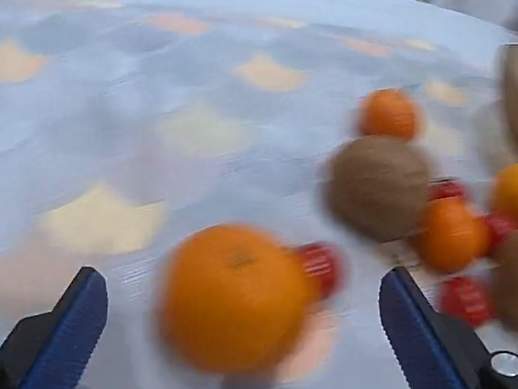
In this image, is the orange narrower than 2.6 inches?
yes
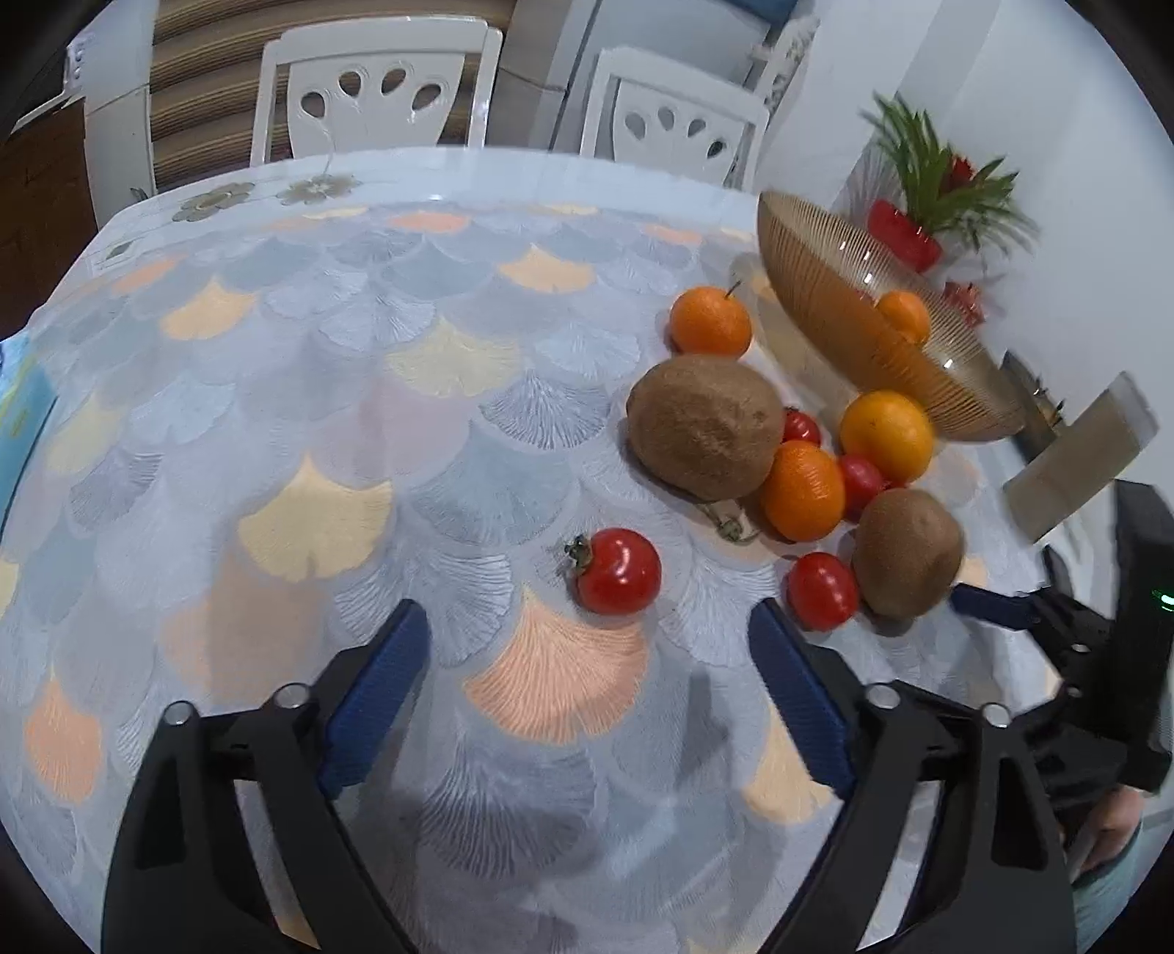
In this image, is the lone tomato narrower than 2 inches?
yes
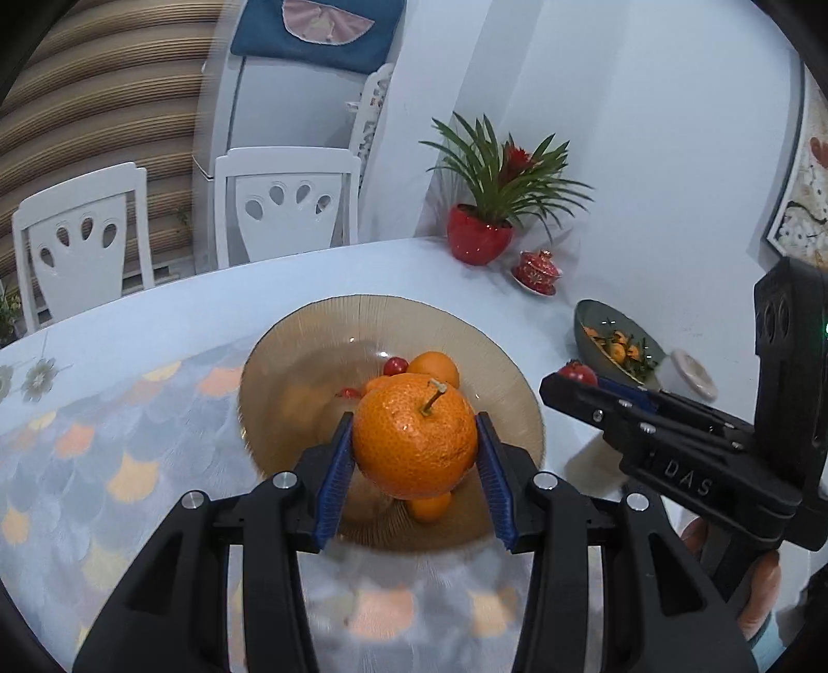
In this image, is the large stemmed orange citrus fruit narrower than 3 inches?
yes
